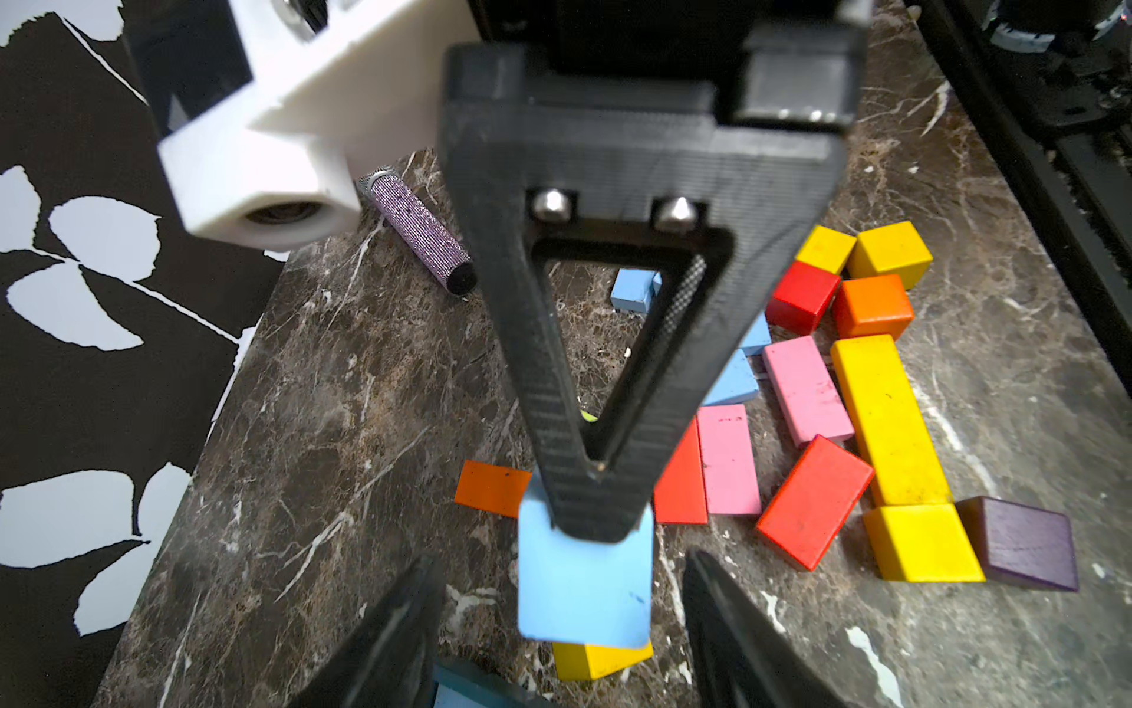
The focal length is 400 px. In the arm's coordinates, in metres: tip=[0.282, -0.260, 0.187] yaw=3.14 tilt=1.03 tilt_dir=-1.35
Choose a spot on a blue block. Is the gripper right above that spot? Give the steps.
Blue block: pixel (583, 581)
Going straight down, the gripper lands at: (556, 567)
Error right in the picture: about 0.008 m
Error up in the picture: about -0.003 m
Picture right, in the arm's axes = (cos(yaw), sin(yaw)) = (cos(3.14), sin(3.14)) = (-1.000, 0.002)
Picture up, in the arm's axes = (-sin(yaw), cos(yaw)) = (-0.002, -1.000)
Move = error right * picture right + error up * picture up = 0.008 * (-1.000, 0.002) + (-0.003) * (-0.002, -1.000) = (-0.008, 0.003) m
Target = tip + move = (0.282, -0.260) + (-0.008, 0.003) = (0.274, -0.257) m
Length of the move = sqrt((-0.008)^2 + 0.003^2) = 0.009 m
Lined up (within 0.02 m)? 0.009 < 0.02, so yes
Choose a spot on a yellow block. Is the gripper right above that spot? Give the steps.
Yellow block: pixel (894, 441)
Going straight down, the gripper lands at: (556, 567)
Error right in the picture: about 0.135 m
Error up in the picture: about 0.059 m
Picture right, in the arm's axes = (cos(yaw), sin(yaw)) = (cos(3.14), sin(3.14)) = (-1.000, 0.002)
Picture up, in the arm's axes = (-sin(yaw), cos(yaw)) = (-0.002, -1.000)
Move = error right * picture right + error up * picture up = 0.135 * (-1.000, 0.002) + 0.059 * (-0.002, -1.000) = (-0.135, -0.059) m
Target = tip + move = (0.282, -0.260) + (-0.135, -0.059) = (0.147, -0.319) m
Length of the move = sqrt((-0.135)^2 + (-0.059)^2) = 0.147 m
Lined up (within 0.02 m)? 0.147 >= 0.02, so no
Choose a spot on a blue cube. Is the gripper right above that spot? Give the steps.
Blue cube: pixel (631, 296)
Going straight down, the gripper lands at: (556, 567)
Error right in the picture: about 0.006 m
Error up in the picture: about 0.180 m
Picture right, in the arm's axes = (cos(yaw), sin(yaw)) = (cos(3.14), sin(3.14)) = (-1.000, 0.002)
Picture up, in the arm's axes = (-sin(yaw), cos(yaw)) = (-0.002, -1.000)
Move = error right * picture right + error up * picture up = 0.006 * (-1.000, 0.002) + 0.180 * (-0.002, -1.000) = (-0.006, -0.180) m
Target = tip + move = (0.282, -0.260) + (-0.006, -0.180) = (0.276, -0.440) m
Length of the move = sqrt((-0.006)^2 + (-0.180)^2) = 0.180 m
Lined up (within 0.02 m)? 0.180 >= 0.02, so no
